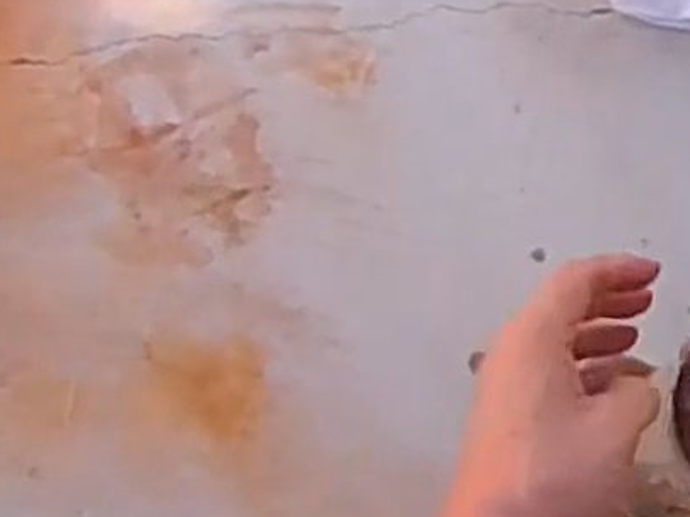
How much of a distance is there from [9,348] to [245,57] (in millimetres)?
273

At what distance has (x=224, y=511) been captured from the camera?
33.34 inches

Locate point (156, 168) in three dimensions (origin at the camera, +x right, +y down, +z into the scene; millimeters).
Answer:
(-138, -67, 902)

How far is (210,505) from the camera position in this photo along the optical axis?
84.6cm

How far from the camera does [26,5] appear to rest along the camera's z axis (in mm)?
931

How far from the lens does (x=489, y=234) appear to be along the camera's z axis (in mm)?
893

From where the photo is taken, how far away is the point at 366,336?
2.884ft

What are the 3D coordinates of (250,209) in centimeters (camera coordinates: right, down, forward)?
(-6.9, -3.6, 89.6)

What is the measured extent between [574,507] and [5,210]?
57.4cm

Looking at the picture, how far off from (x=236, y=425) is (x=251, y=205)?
0.530ft

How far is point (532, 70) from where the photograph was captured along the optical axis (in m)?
0.915

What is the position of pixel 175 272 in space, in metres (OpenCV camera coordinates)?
(-0.122, 0.010, 0.884)

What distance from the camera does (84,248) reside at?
889mm

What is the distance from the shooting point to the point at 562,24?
3.032 feet

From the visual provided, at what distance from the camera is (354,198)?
0.898m
